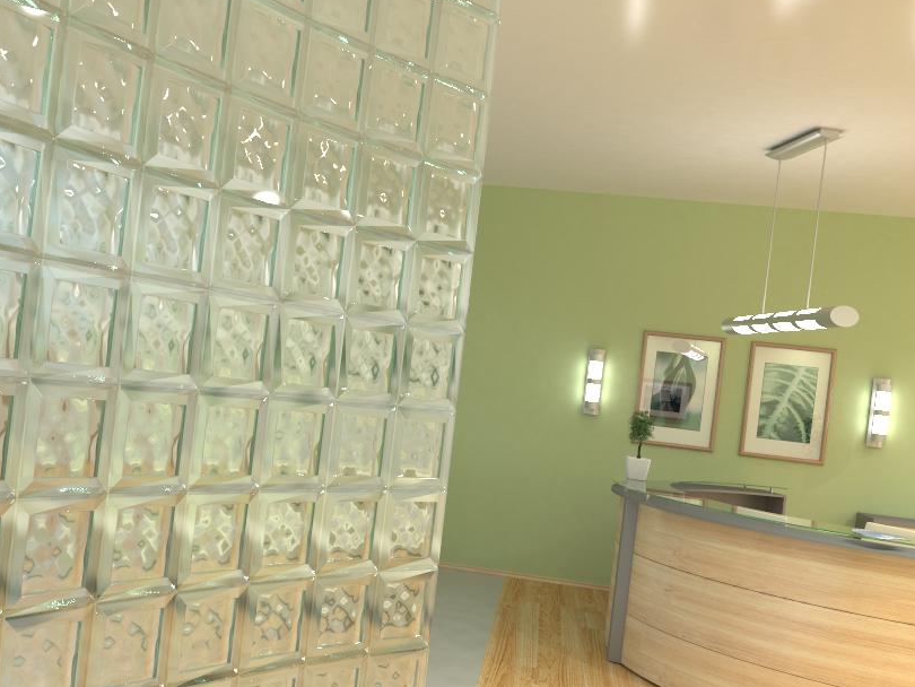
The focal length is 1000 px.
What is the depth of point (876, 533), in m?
5.226
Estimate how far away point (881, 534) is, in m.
5.242
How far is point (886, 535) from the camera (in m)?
5.268
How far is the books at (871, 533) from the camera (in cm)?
519.3
